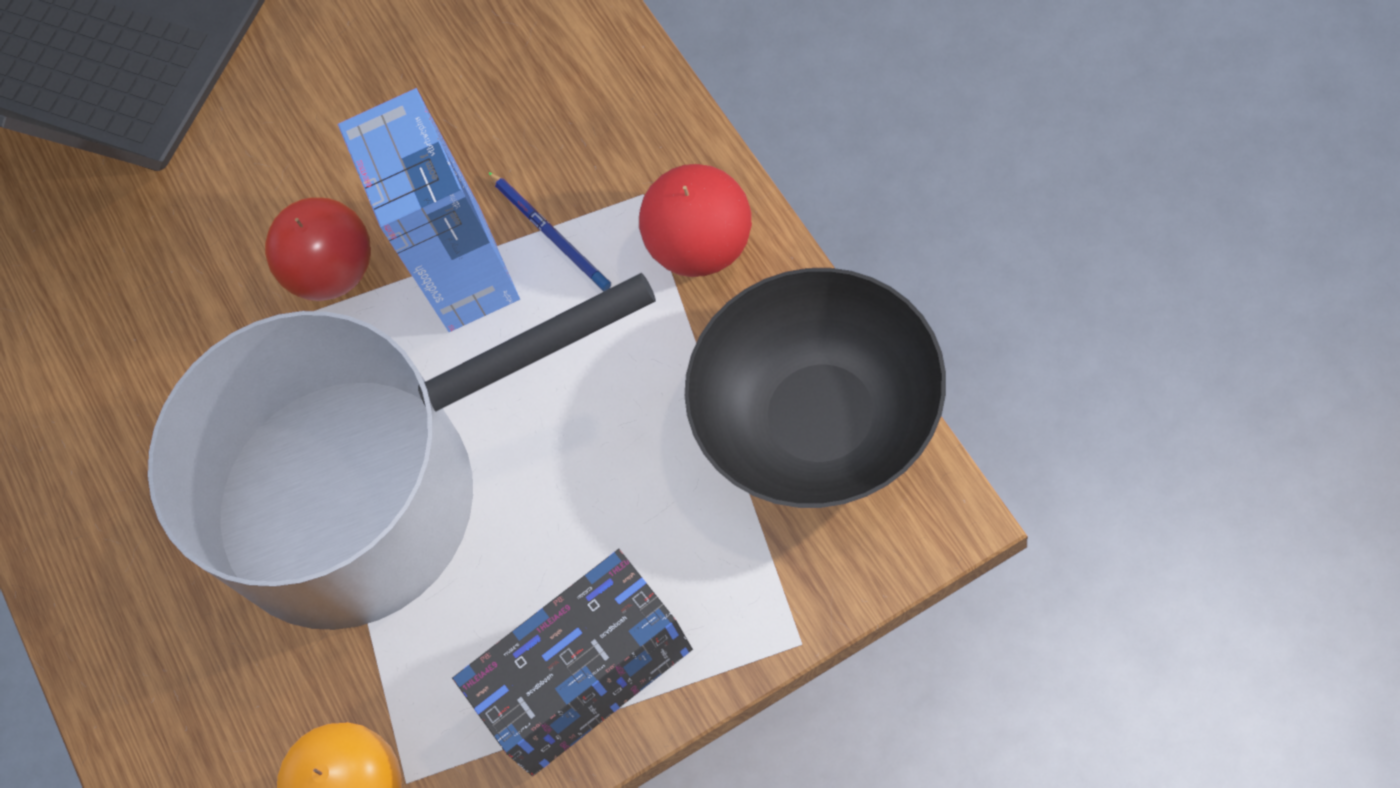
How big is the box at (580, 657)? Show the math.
Actual size ≈ 13.7 cm
Endpoints: (489, 729), (658, 598)
Apparent size = √((658 - 489)² + (729 - 598)²) = 214 px
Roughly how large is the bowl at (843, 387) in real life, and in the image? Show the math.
Actual size ≈ 18.1 cm
Endpoints: (685, 387), (945, 387)
Apparent size = 945 - 685 = 260 px
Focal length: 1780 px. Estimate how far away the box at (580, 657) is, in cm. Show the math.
Distance from the camera = focal length · actual size / apparent size = 1780 · 13.7 / 214 = 114.0 cm
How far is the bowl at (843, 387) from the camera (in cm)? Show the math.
Distance from the camera = focal length · actual size / apparent size = 1780 · 18.1 / 260 = 123.9 cm
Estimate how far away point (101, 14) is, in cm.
151.1
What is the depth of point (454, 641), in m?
1.253
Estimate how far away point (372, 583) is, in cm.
120.7
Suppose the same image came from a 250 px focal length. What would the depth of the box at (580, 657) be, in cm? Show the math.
Distance from the camera = focal length · actual size / apparent size = 250 · 13.7 / 214 = 16.0 cm
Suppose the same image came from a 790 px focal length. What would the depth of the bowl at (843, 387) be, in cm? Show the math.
Distance from the camera = focal length · actual size / apparent size = 790 · 18.1 / 260 = 55.0 cm
